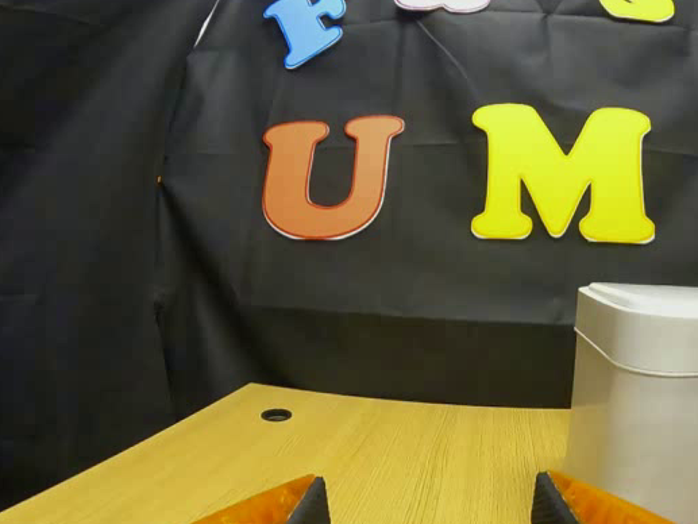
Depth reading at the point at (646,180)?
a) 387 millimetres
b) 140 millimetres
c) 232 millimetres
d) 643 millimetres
d) 643 millimetres
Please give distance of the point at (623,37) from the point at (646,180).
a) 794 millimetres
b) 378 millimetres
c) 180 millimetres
b) 378 millimetres
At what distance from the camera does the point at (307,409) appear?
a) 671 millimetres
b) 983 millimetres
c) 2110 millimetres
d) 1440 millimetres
a) 671 millimetres
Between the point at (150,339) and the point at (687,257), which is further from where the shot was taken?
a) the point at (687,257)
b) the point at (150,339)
b) the point at (150,339)
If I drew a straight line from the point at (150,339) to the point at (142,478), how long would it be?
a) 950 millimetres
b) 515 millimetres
b) 515 millimetres
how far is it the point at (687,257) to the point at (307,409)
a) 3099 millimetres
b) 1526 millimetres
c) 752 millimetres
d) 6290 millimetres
c) 752 millimetres
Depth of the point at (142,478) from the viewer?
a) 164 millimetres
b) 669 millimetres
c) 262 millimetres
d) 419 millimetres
d) 419 millimetres
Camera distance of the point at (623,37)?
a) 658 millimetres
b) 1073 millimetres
a) 658 millimetres
